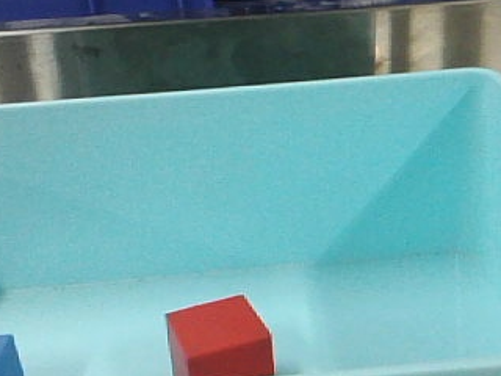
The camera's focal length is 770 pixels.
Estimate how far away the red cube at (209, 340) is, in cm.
31.7
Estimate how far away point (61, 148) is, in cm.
38.2
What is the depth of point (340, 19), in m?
0.544
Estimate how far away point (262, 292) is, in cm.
39.8
